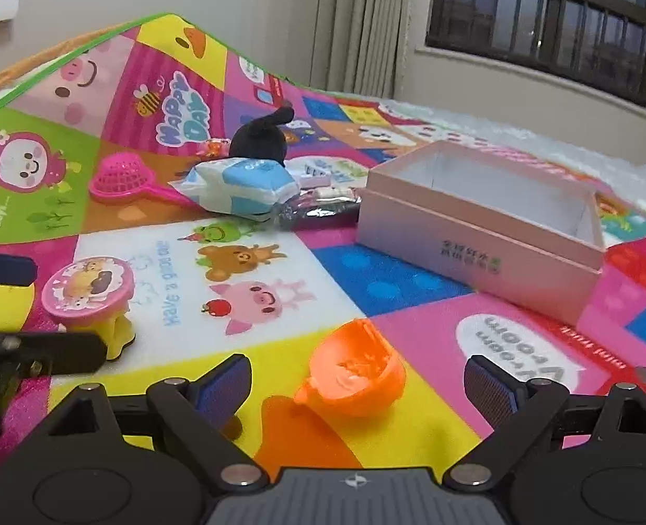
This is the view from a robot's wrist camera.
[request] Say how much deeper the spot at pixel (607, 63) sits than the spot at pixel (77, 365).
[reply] It's 141 cm farther away.
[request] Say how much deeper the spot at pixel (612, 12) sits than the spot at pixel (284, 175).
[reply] It's 103 cm farther away.
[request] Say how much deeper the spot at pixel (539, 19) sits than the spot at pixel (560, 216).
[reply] It's 125 cm farther away.
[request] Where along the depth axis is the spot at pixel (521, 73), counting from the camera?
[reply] The camera is 174 cm from the spot at pixel (521, 73).
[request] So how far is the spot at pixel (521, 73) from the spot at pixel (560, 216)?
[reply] Best guess: 186 cm.
